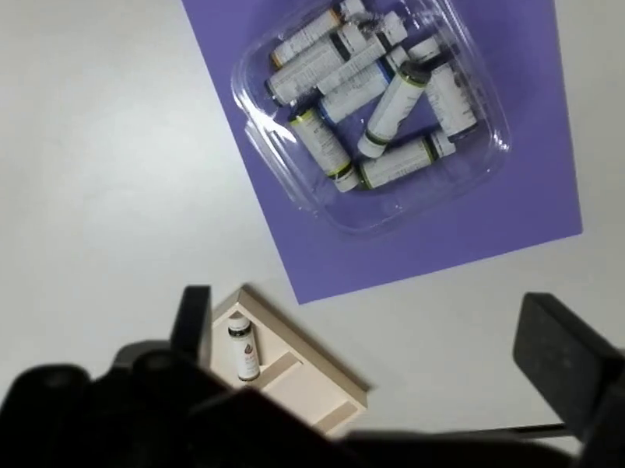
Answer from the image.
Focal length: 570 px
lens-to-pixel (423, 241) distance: 527 mm
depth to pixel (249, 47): 454 mm
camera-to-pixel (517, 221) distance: 518 mm
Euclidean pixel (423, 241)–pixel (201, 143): 217 mm
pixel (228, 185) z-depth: 506 mm
